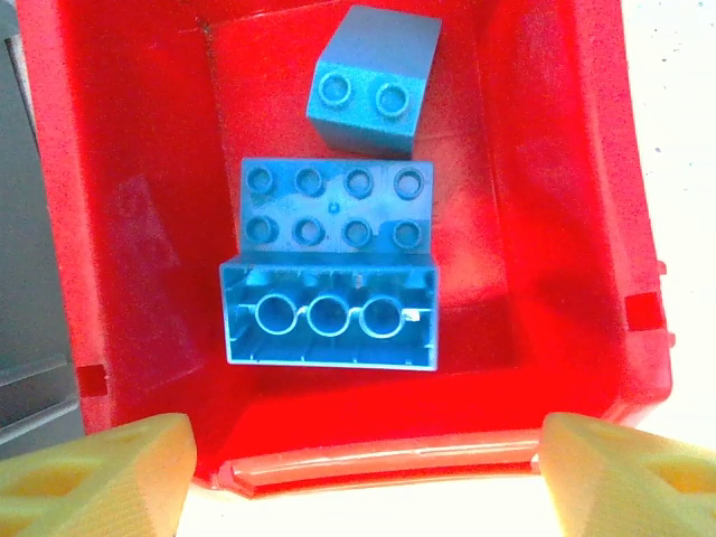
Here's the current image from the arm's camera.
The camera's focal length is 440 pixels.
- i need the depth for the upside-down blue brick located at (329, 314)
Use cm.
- I'd say 13.2cm.
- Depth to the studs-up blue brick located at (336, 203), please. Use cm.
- I'd say 13.9cm.
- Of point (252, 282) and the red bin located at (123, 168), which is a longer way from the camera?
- Point (252, 282) is further.
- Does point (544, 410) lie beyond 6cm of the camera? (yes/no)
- yes
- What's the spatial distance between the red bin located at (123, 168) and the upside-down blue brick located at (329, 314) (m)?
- Roughly 0.067m in a straight line.
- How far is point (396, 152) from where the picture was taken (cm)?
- I'd estimate 14.4cm.
